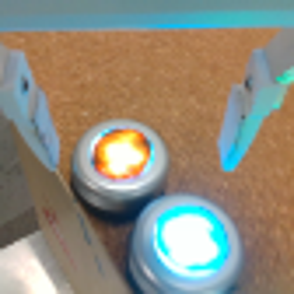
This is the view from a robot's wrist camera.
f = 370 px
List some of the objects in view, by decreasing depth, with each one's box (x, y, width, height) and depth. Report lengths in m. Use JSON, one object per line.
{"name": "cardboard box", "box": [10, 122, 123, 172], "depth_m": 0.353}
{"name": "round silver push light", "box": [70, 119, 98, 95], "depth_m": 0.237}
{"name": "round silver push light", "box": [130, 196, 112, 98], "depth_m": 0.206}

